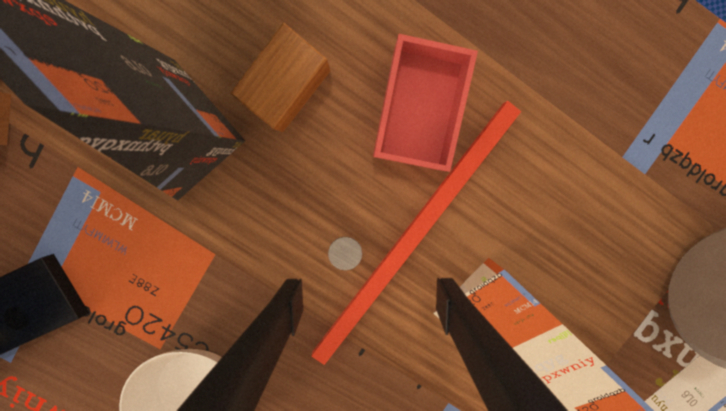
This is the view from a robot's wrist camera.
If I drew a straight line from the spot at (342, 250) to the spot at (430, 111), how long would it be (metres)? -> 0.104
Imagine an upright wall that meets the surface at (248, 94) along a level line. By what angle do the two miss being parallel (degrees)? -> 90
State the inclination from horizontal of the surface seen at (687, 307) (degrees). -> 90
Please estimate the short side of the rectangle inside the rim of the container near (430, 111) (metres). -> 0.039
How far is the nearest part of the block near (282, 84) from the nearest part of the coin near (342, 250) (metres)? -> 0.076
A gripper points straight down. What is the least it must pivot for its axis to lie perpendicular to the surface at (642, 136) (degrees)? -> 0
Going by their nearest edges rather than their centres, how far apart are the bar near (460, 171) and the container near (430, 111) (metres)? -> 0.005
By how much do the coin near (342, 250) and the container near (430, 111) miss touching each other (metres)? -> 0.054
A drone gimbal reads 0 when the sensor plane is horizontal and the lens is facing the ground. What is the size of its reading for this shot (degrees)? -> 8
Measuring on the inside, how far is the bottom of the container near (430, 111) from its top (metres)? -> 0.018
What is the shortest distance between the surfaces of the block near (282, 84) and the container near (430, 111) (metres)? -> 0.036
